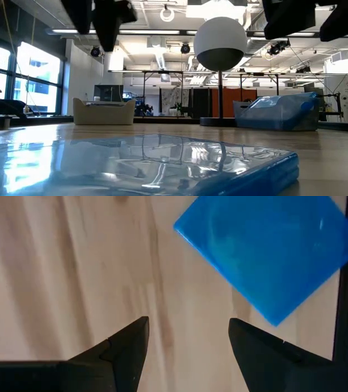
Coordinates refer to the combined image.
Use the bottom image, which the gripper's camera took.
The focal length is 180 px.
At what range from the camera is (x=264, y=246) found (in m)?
0.220

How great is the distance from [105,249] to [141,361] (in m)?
0.177

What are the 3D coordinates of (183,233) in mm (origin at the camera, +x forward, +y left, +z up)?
(219, -12, 73)

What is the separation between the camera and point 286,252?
22.3 cm

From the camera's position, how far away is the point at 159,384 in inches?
10.47

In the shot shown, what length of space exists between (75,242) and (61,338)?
133 mm

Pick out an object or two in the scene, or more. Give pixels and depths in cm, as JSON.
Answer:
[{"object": "case", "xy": [263, 249], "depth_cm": 22.1}]

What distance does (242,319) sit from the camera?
245 millimetres

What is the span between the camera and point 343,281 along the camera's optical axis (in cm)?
23.4

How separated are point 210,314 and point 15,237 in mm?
261

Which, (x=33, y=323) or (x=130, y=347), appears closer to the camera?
(x=130, y=347)

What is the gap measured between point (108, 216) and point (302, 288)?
26.2 centimetres

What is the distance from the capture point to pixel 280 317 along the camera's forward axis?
0.793ft

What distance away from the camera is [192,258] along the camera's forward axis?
228 millimetres

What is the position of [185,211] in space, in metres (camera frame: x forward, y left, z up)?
(0.215, -0.014, 0.098)

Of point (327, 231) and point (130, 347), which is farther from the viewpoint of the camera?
point (327, 231)

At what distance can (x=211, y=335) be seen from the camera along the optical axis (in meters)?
0.252

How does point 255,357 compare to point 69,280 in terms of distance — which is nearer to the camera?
point 255,357
